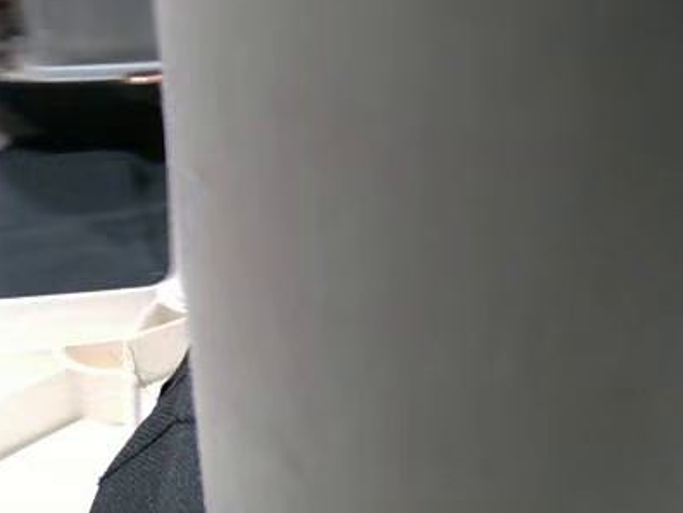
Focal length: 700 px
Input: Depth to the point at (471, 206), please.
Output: 44 millimetres
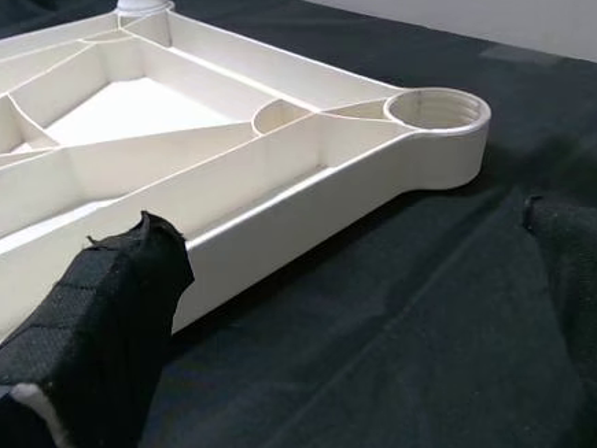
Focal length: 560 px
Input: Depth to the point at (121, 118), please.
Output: 364 millimetres
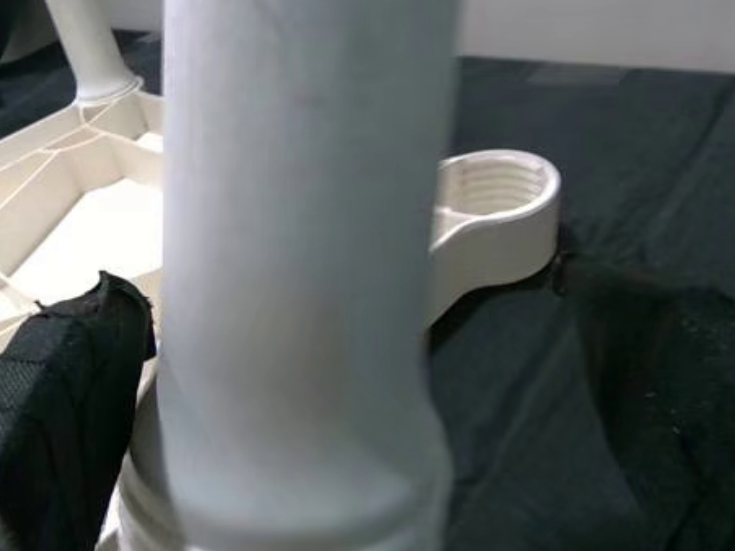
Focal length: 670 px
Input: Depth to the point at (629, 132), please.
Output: 356 millimetres
